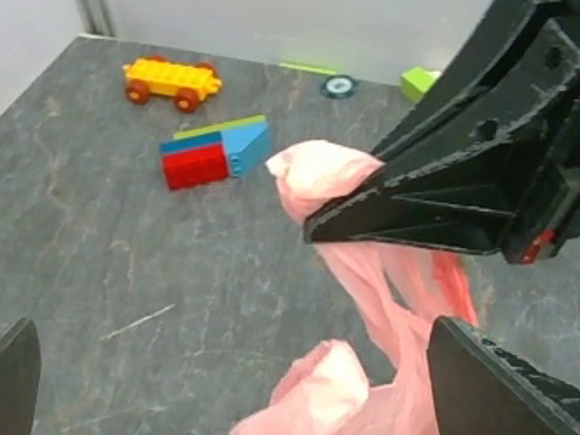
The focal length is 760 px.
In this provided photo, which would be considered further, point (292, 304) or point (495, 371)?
point (292, 304)

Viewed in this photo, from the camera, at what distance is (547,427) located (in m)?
0.093

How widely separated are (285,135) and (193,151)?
0.349ft

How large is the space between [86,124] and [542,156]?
66.1 cm

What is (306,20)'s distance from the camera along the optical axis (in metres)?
0.877

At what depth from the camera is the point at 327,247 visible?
0.312 metres

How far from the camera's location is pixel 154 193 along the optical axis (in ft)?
2.504

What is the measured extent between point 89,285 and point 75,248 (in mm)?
52

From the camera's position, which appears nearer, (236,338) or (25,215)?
(236,338)

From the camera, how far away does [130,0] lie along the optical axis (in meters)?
0.962

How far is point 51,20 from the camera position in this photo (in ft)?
3.056

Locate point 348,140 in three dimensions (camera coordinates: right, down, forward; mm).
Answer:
(58, -79, 788)

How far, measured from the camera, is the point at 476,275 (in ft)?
2.162

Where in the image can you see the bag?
[365, 411]

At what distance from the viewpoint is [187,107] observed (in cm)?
84.1

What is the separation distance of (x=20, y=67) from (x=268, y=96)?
0.306 metres

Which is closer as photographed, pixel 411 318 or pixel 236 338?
pixel 411 318

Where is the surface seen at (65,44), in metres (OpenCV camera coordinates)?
(-0.290, -0.222, 0.964)
